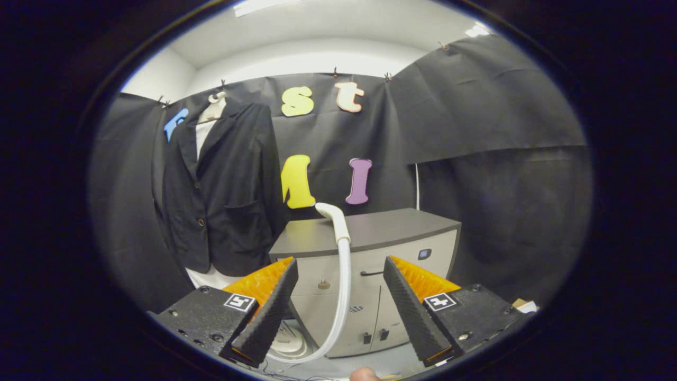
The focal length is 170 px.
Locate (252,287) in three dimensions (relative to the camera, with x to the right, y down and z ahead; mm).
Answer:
(-58, 69, 81)

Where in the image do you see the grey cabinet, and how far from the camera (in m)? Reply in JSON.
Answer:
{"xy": [369, 232], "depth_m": 0.471}

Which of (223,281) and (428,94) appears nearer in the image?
(223,281)

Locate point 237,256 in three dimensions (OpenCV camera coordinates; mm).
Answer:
(-302, 207, 384)

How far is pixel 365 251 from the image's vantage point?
38.4 cm

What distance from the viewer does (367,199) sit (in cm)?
106.5

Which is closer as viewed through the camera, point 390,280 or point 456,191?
point 390,280

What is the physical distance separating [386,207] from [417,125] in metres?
0.616

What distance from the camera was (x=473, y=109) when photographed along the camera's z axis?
470mm

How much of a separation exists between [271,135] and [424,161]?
775 mm

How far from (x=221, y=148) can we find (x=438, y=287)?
0.566m

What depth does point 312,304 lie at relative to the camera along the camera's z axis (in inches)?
14.36

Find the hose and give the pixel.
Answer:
(344, 286)

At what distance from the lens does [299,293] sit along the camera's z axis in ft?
1.171

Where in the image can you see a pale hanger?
(215, 108)

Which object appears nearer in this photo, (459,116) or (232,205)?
(232,205)

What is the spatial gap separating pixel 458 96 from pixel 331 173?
2.784ft

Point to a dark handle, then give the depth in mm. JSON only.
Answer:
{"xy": [367, 274], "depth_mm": 386}

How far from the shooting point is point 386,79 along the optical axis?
3.247ft

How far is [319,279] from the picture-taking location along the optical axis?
365 millimetres

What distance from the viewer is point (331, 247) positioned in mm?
380
